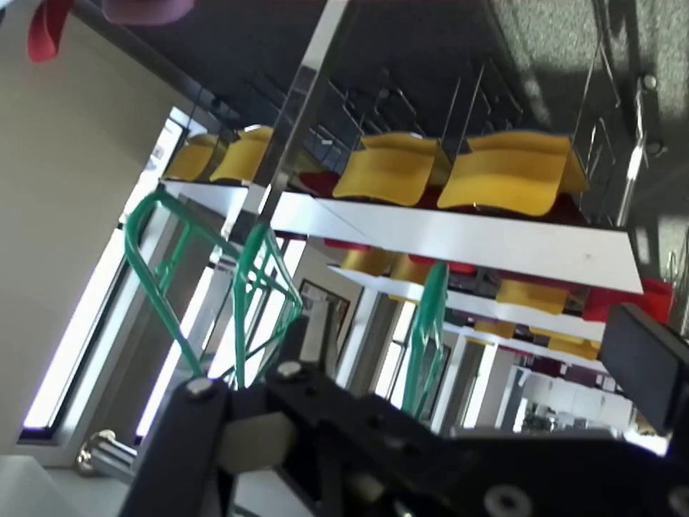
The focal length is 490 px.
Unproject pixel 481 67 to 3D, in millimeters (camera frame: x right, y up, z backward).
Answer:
(639, 884, -2246)

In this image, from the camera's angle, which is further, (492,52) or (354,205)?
(354,205)

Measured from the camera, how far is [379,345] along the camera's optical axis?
6.598 metres

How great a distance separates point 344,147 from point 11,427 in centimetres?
324.8

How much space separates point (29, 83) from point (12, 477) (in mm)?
2458

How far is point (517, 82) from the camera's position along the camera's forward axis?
225.2 centimetres

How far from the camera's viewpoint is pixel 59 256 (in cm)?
375.8

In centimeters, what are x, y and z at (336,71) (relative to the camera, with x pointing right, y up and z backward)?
(-3.9, 105.0, -276.1)

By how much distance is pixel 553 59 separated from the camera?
2.023m

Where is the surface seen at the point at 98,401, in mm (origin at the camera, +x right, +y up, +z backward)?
(-2044, -1190, -4218)

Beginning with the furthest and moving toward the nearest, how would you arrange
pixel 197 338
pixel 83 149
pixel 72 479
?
pixel 72 479, pixel 83 149, pixel 197 338

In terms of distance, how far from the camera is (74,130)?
11.950 feet

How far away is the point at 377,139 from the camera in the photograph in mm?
2361

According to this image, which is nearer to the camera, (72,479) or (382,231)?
(382,231)

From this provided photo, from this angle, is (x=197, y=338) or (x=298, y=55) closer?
(x=197, y=338)

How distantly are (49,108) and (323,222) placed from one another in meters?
2.117

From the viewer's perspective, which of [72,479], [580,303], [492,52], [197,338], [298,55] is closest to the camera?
[197,338]

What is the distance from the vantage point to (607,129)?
2.330m

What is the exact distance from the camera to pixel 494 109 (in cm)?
251.5

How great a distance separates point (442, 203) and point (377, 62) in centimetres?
94.9

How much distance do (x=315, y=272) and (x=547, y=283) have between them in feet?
10.327

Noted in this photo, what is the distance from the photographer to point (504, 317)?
4.088 metres

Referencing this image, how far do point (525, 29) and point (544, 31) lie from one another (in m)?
0.076
